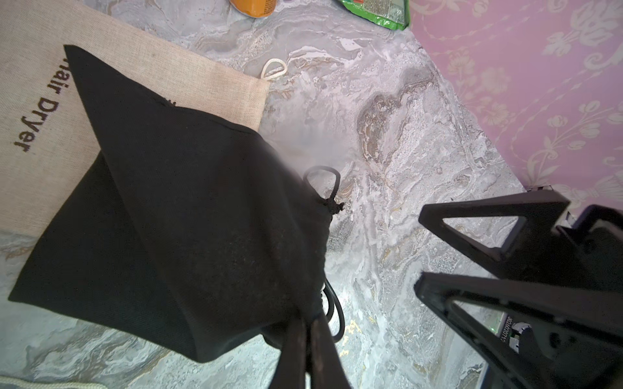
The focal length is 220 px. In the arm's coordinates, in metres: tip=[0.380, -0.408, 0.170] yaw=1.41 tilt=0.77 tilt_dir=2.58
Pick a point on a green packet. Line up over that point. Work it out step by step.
Green packet: at (388, 12)
Going straight down, the gripper lands at: (259, 273)
Error right in the picture ≈ 0.186 m
Error up in the picture ≈ 0.374 m
Picture right, in the arm's axes = (cos(yaw), sin(yaw)) = (cos(1.41), sin(1.41)) = (0.160, 0.987)
Picture up, in the arm's axes = (-sin(yaw), cos(yaw)) = (-0.987, 0.160)
Move = error right × picture right + error up × picture up = 0.186 × (0.160, 0.987) + 0.374 × (-0.987, 0.160) = (-0.339, 0.243) m
Goal = tip + move = (0.380, -0.408) + (-0.339, 0.243) = (0.041, -0.165) m
Distance to move = √((-0.339)² + 0.243²) = 0.417 m
Lined up before the move (within 0.02 m)? 0.417 ≥ 0.02, so no
